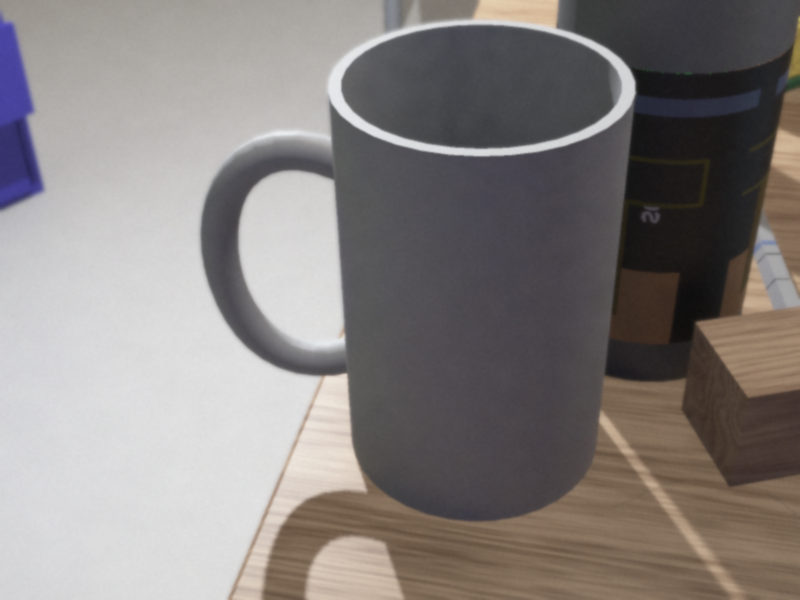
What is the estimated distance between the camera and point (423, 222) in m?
0.249

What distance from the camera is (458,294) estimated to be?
25.8 cm

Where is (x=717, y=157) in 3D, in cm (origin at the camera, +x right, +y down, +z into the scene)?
(8.4, -3.8, 30.0)

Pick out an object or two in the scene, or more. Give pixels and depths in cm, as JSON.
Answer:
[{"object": "mug", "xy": [457, 257], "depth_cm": 25.2}]

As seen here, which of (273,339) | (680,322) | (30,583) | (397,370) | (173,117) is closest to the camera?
(397,370)

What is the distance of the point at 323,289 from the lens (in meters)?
1.667

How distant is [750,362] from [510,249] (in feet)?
0.296

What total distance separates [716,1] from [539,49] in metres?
0.045

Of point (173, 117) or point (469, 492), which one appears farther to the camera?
point (173, 117)

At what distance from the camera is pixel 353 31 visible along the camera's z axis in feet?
7.925

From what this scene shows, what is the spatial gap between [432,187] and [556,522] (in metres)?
0.107

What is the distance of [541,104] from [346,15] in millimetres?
2267

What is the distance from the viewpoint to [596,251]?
264mm

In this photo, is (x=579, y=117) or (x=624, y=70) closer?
(x=624, y=70)

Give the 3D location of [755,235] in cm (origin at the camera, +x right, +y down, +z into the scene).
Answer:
(10.4, -1.9, 33.3)

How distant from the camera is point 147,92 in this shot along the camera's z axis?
86.77 inches

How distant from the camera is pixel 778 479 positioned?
312mm

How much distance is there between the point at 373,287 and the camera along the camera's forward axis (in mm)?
270
